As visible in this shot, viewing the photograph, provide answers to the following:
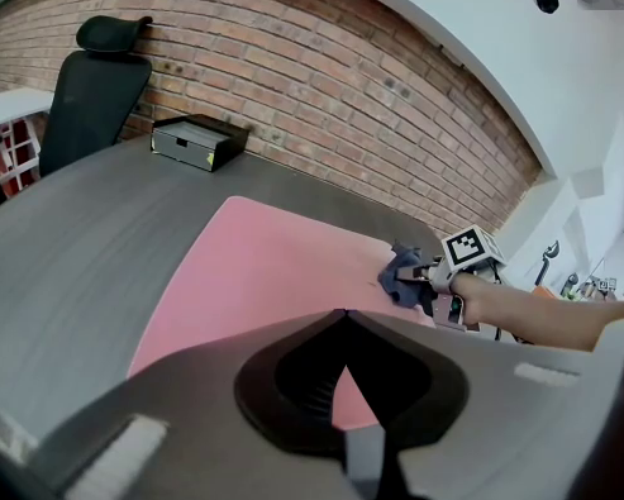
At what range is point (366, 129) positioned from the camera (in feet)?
1.941

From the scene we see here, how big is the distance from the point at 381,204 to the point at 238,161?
0.601 meters

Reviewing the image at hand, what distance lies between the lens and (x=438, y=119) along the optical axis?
1.769ft

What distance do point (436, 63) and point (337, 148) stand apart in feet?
1.696

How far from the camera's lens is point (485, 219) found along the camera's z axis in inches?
33.48

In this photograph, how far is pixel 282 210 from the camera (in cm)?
44.7

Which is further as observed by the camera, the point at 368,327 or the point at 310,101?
the point at 310,101

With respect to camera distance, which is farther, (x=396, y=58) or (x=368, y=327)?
(x=396, y=58)

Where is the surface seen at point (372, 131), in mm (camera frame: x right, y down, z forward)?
(216, -439, 592)

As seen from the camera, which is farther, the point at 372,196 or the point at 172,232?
the point at 372,196

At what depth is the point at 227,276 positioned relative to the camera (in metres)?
0.270

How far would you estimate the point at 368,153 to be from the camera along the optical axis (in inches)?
25.56

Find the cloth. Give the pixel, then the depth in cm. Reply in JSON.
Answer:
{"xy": [391, 279], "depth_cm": 37.5}

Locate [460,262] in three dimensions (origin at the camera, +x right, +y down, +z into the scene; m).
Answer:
(0.219, 0.026, 0.236)

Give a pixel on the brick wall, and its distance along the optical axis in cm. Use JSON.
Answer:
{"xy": [315, 77], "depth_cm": 48.4}

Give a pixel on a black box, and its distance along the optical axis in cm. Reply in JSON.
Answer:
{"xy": [196, 142], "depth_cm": 40.7}

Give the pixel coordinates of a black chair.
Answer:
(89, 91)

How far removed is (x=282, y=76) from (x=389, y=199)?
2.116ft

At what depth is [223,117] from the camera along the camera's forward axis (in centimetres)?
56.9

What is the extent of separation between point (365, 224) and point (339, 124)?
378 millimetres

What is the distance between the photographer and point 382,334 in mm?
80
